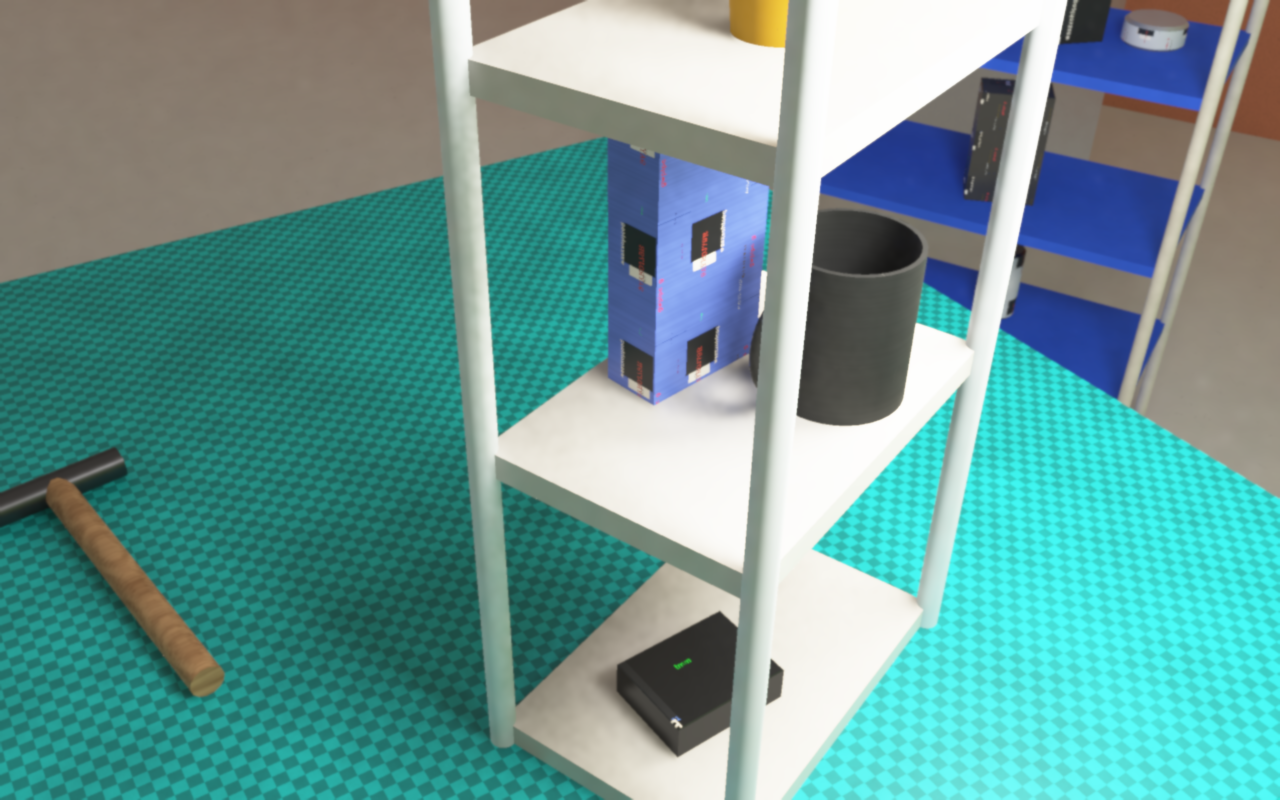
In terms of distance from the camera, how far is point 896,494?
106.3 cm

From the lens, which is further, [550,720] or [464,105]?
[550,720]

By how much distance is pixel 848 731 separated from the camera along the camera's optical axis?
85.3cm

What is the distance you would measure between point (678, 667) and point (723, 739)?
5.5 centimetres

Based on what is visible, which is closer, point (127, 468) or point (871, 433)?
point (871, 433)

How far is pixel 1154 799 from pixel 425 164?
2662 millimetres

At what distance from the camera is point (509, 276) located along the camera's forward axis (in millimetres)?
1363

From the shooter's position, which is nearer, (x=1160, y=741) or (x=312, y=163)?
(x=1160, y=741)

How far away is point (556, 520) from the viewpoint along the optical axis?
3.378 feet

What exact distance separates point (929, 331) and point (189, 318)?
0.804 meters

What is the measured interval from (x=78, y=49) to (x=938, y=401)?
3.761 m

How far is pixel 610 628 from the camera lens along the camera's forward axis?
35.64 inches

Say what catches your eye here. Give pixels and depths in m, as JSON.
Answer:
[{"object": "mug", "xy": [857, 317], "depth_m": 0.684}]

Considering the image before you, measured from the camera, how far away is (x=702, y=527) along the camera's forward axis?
651 millimetres

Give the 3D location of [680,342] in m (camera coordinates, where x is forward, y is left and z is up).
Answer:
(0.731, -0.024, 0.034)

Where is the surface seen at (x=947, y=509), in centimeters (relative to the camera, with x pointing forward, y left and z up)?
(86.8, -21.4, -7.6)

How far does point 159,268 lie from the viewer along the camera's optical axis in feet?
4.487

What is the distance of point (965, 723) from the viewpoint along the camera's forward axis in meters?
0.860
